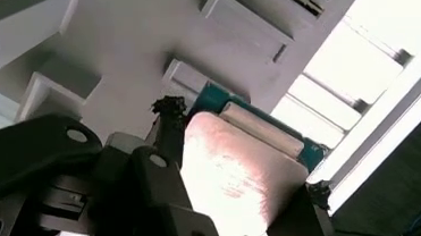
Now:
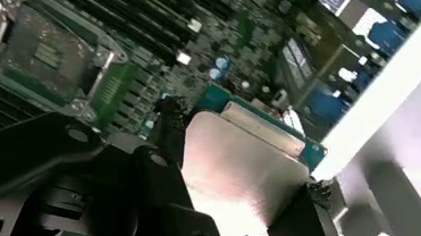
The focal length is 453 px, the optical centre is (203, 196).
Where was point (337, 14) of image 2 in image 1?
out of view
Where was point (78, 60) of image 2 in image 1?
out of view
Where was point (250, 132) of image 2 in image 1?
moved
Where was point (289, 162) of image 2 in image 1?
moved
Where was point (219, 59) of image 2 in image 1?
out of view
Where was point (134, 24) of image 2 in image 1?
out of view
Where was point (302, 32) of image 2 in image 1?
out of view
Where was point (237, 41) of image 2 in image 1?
out of view
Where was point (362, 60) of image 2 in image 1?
out of view
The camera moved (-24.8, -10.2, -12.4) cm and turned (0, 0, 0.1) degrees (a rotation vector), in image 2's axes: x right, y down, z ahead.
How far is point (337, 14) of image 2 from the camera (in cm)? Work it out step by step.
Match in image 1: out of view, so can't triangulate
Depth by eye: about 31.8 cm
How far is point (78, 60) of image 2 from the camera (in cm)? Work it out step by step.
Match in image 1: out of view, so can't triangulate
Depth by eye: about 33.7 cm
